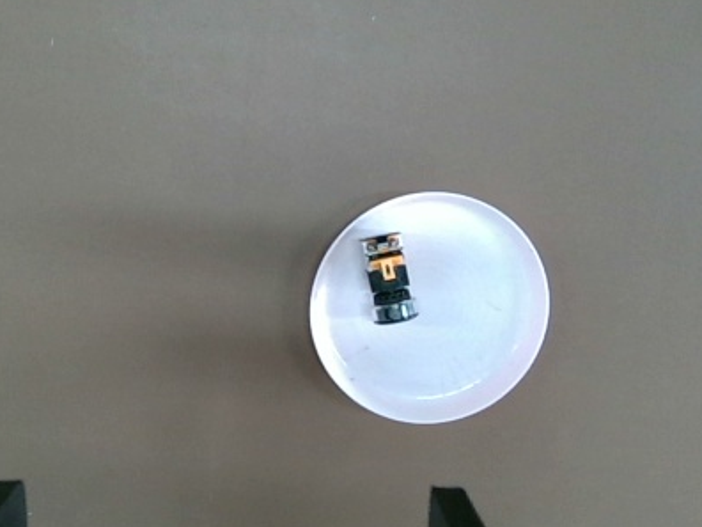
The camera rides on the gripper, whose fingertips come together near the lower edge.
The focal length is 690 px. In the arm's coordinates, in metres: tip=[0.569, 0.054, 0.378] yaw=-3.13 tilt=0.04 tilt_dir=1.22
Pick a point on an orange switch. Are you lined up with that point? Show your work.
Orange switch: pixel (389, 283)
Where the gripper would land: (267, 253)
Error right in the image ~ 0.090 m
Error up in the image ~ -0.017 m
Image right, in the arm's axes = (cos(yaw), sin(yaw)) = (cos(-3.13), sin(-3.13)) = (-1.000, -0.012)
Image up, in the arm's axes = (-sin(yaw), cos(yaw)) = (0.012, -1.000)
Move = error right * image right + error up * image up = 0.090 * (-1.000, -0.012) + (-0.017) * (0.012, -1.000) = (-0.090, 0.016) m
New position = tip + move = (0.569, 0.054) + (-0.090, 0.016) = (0.479, 0.070) m
Distance to move = sqrt((-0.090)**2 + 0.016**2) = 0.091 m
Lined up (within 0.02 m)? 0.091 >= 0.02, so no
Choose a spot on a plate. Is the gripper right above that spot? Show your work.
Plate: pixel (474, 330)
Where the gripper would land: (267, 253)
Error right in the image ~ 0.164 m
Error up in the image ~ -0.065 m
Image right, in the arm's axes = (cos(yaw), sin(yaw)) = (cos(-3.13), sin(-3.13)) = (-1.000, -0.012)
Image up, in the arm's axes = (-sin(yaw), cos(yaw)) = (0.012, -1.000)
Move = error right * image right + error up * image up = 0.164 * (-1.000, -0.012) + (-0.065) * (0.012, -1.000) = (-0.165, 0.063) m
New position = tip + move = (0.569, 0.054) + (-0.165, 0.063) = (0.404, 0.117) m
Distance to move = sqrt((-0.165)**2 + 0.063**2) = 0.177 m
Lined up (within 0.02 m)? 0.177 >= 0.02, so no
